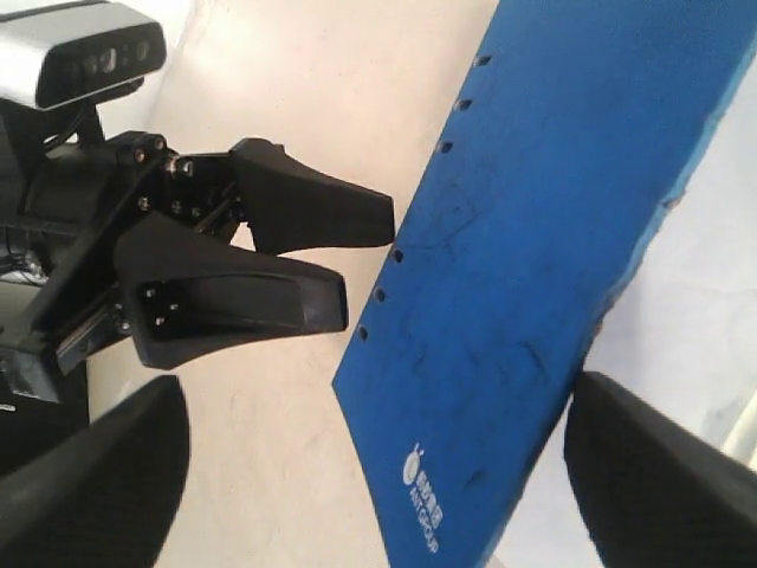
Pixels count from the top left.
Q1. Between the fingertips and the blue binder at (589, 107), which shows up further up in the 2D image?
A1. the blue binder at (589, 107)

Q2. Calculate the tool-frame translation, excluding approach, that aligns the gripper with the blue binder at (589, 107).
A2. 5.0 cm to the right and 5.8 cm up

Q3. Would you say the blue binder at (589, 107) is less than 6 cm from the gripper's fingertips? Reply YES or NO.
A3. NO

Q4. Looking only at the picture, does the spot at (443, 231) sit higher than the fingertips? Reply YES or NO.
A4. YES

